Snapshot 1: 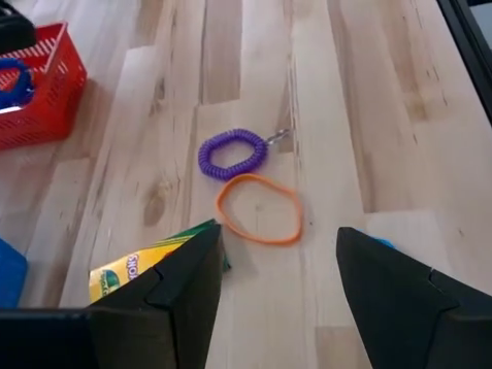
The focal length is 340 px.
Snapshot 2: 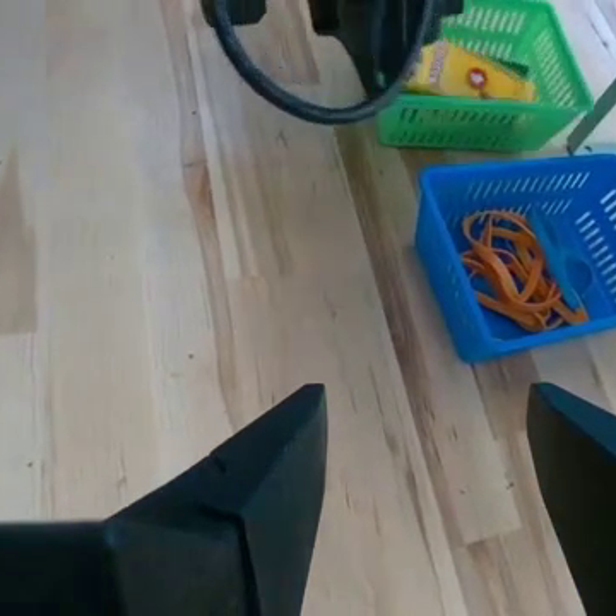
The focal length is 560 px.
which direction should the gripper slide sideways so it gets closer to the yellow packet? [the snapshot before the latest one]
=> left
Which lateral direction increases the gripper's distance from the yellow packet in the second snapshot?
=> left
